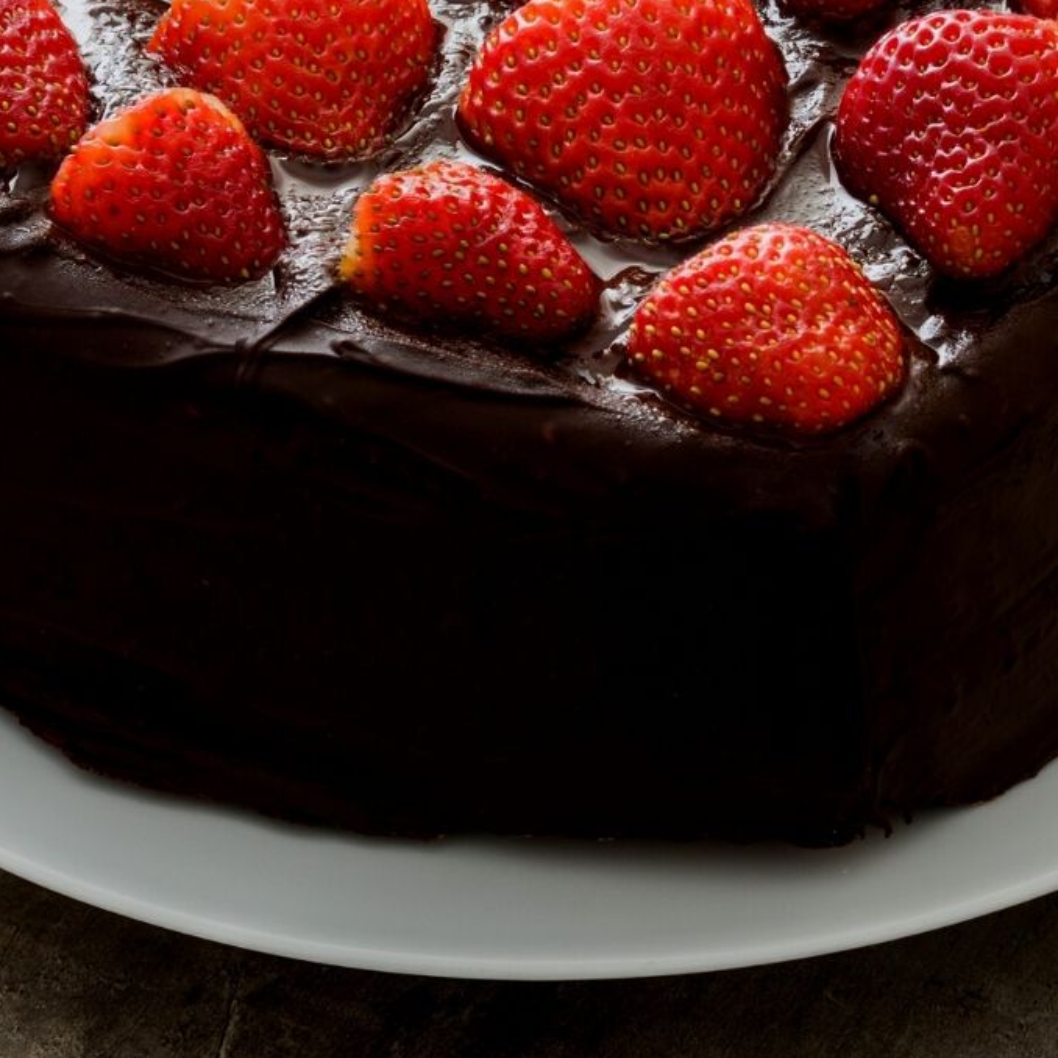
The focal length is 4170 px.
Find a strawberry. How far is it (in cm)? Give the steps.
Position in the image: (635, 97)
Edges: (467, 81), (785, 114)
Size in pixels = √((785 - 467)² + (114 - 81)²) = 320 px
Actual size ≈ 3.8 cm
Depth = focal length · actual size / size in pixels = 4170 · 3.8 / 320 = 49.5 cm
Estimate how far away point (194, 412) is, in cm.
48.6
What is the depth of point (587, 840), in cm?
50.4
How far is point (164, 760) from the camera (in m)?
0.514
